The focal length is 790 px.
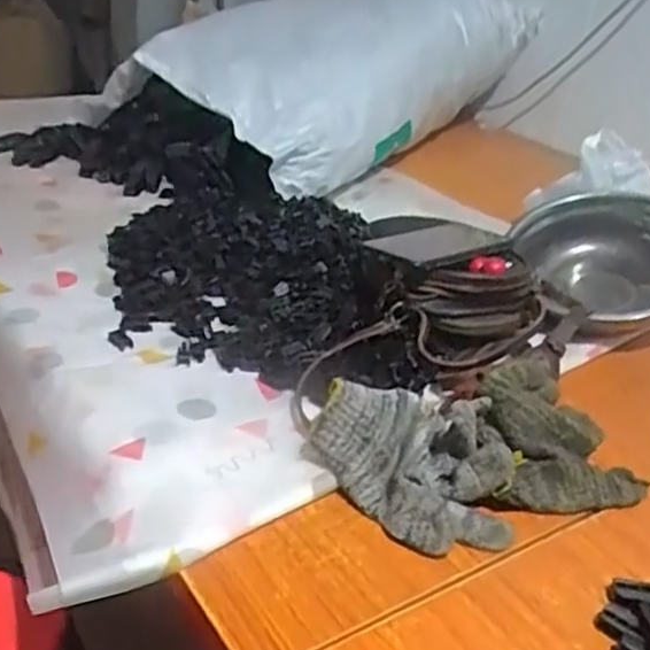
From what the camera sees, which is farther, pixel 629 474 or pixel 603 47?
pixel 603 47

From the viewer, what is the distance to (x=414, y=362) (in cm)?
69.0

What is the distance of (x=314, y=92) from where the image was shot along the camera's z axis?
1.017 meters

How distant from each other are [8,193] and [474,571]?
2.461 ft

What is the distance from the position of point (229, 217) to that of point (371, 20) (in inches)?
17.39

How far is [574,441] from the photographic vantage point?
0.603 m

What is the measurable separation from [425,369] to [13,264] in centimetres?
44.1

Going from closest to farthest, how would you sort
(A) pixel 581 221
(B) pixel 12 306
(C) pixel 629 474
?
(C) pixel 629 474 → (B) pixel 12 306 → (A) pixel 581 221

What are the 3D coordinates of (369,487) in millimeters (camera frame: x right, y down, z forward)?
(32, 116, 558)

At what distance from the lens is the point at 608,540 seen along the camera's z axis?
1.806ft

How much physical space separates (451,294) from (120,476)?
1.090ft

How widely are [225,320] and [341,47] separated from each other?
19.67 inches

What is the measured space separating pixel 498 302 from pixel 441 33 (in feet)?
2.252

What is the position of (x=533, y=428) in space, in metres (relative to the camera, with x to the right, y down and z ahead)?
(0.160, 0.080, 0.602)

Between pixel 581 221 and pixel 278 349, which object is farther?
pixel 581 221

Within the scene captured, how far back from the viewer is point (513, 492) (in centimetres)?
55.8

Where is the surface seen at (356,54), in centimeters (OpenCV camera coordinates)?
(4.2, -36.1, 106.4)

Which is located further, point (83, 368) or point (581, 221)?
point (581, 221)

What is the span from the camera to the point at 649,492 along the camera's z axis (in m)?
0.596

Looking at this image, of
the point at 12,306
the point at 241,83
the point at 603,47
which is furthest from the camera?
the point at 603,47

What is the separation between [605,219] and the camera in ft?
2.856

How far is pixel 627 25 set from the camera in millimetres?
1282

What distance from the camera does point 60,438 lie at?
0.615m
